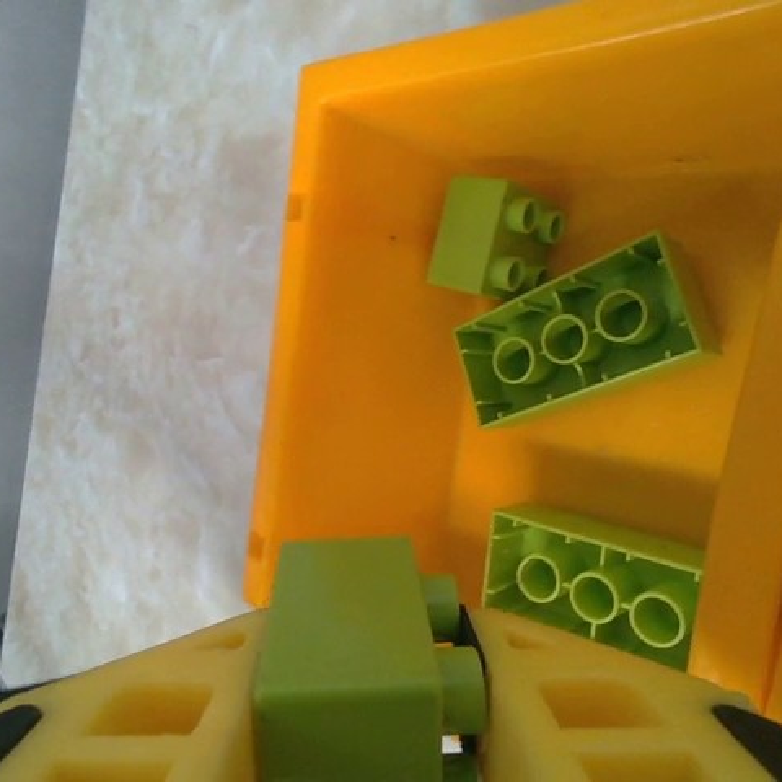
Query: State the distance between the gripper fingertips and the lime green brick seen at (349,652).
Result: 2.4 centimeters
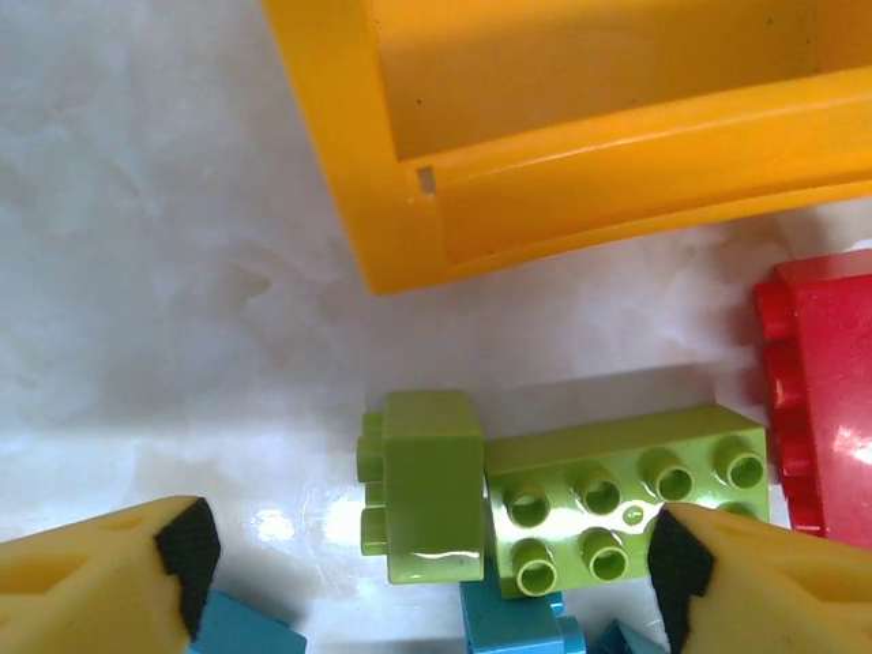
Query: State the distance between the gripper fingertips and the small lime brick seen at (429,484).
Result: 1.1 centimeters
